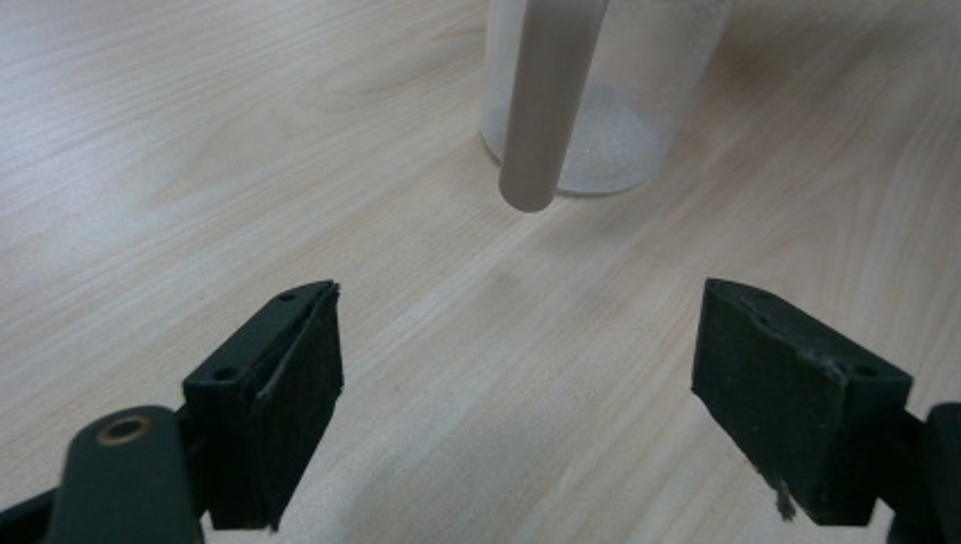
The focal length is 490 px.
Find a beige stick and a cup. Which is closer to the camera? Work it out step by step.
Beige stick: pixel (545, 103), depth ≈ 12.5 cm
Cup: pixel (606, 103), depth ≈ 15.7 cm
Depths: 12.5 < 15.7
Closer: beige stick
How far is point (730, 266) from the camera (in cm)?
17.6
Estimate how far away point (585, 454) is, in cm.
13.2
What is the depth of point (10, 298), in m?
0.147
